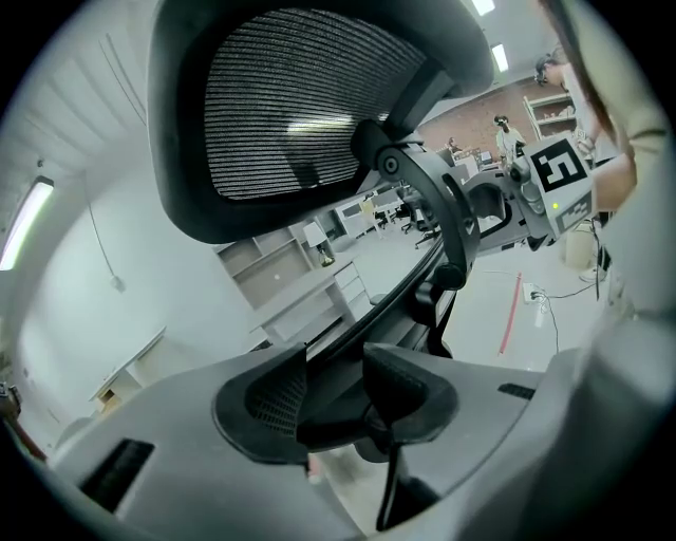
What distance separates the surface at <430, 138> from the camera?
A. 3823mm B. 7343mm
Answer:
A.
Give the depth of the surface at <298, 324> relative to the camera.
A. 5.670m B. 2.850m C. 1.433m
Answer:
C.
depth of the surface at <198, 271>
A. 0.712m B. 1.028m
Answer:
B.
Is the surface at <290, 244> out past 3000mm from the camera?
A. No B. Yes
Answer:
A.
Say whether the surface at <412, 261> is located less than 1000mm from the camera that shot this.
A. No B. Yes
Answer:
A.
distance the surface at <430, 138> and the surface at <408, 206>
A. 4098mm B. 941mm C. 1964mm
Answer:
A.
